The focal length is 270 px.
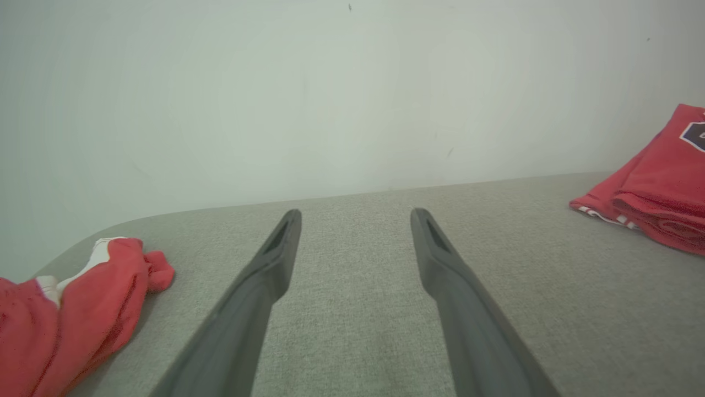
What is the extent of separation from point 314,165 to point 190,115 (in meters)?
0.223

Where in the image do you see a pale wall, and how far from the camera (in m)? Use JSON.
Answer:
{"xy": [330, 83], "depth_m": 0.443}

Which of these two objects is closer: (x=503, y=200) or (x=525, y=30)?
(x=503, y=200)

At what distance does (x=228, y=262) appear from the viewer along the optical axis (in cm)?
24.6

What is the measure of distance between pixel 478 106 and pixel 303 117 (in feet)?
1.043

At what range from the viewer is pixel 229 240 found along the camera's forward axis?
0.281 meters

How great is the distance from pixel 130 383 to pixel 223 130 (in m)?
0.401

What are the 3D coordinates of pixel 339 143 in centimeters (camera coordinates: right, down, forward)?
(-2.6, -12.2, 48.9)

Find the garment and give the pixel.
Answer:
(661, 188)

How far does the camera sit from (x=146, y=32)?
1.263 feet

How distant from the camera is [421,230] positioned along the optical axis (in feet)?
0.321

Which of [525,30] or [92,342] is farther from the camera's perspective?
[525,30]

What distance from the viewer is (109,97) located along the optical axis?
1.371 ft

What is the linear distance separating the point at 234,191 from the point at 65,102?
30.4 cm

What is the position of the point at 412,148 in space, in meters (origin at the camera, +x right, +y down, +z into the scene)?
(0.113, -0.116, 0.508)

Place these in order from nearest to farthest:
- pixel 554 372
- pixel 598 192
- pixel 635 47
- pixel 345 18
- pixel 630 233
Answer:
1. pixel 554 372
2. pixel 630 233
3. pixel 598 192
4. pixel 345 18
5. pixel 635 47

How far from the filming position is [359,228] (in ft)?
0.922

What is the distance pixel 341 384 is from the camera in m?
0.147

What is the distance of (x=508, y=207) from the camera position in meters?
0.305
